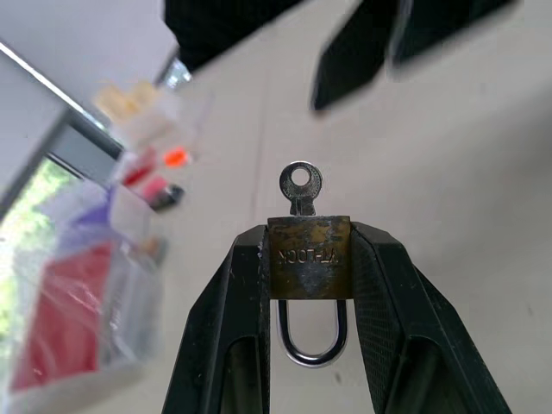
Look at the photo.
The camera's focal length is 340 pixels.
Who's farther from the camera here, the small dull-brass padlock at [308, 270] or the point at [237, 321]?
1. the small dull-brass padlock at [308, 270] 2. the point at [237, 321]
1. the small dull-brass padlock at [308, 270]
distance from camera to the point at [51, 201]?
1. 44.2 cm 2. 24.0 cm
1. 44.2 cm
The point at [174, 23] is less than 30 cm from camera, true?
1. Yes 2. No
2. No
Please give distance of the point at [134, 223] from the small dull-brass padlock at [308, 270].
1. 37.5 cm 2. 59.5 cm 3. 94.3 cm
1. 37.5 cm
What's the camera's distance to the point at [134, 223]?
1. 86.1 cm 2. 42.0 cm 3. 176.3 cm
2. 42.0 cm
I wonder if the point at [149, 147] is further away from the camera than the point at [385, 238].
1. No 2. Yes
2. Yes
